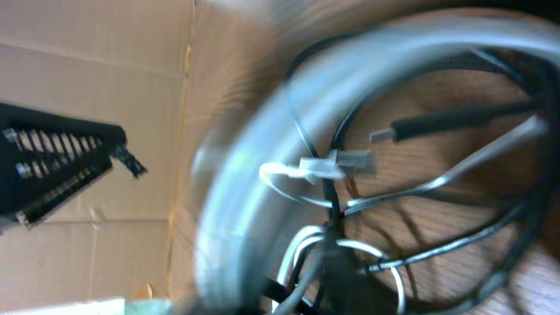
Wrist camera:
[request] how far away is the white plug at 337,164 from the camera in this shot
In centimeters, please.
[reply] 19.2
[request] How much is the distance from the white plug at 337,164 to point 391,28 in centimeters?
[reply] 8.8
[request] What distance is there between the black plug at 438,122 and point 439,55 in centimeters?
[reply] 3.2
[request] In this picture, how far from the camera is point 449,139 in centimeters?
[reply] 12.7
